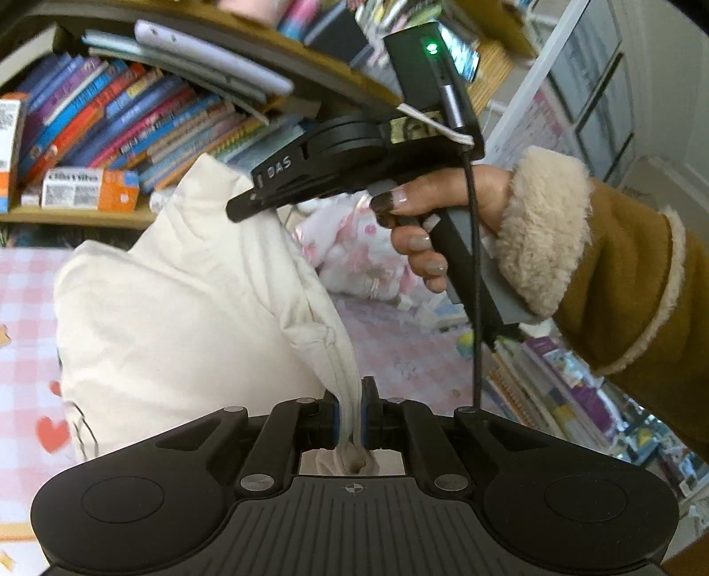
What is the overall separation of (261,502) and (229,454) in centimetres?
2.5

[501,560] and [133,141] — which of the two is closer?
[501,560]

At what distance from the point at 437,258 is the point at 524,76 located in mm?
612

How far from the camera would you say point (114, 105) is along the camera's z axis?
0.284 meters

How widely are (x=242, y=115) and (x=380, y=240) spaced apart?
0.291 meters

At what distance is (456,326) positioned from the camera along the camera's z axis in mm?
620

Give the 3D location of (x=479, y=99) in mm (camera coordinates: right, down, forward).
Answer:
(220, -371, 480)

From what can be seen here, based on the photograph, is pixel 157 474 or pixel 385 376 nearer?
pixel 157 474

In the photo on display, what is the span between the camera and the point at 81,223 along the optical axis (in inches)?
11.85

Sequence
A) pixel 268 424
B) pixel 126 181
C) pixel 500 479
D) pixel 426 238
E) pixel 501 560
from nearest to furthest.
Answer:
pixel 501 560
pixel 500 479
pixel 268 424
pixel 426 238
pixel 126 181

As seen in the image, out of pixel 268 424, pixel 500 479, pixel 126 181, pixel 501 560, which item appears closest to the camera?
pixel 501 560

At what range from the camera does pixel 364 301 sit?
20.62 inches

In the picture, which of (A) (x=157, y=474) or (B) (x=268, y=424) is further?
(B) (x=268, y=424)

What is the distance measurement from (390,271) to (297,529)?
0.503 meters

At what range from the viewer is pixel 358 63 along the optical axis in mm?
361

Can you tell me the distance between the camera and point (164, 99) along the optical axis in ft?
1.058

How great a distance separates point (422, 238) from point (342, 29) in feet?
1.128

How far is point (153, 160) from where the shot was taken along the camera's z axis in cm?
37.2

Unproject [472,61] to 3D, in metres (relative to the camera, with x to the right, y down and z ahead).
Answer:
(0.191, -0.405, 0.413)

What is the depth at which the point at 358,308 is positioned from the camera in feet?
1.644

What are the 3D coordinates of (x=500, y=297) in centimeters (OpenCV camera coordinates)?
(8.0, -0.5, 17.3)

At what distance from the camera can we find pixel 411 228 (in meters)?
0.188

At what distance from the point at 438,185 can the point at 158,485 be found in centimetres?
17.7
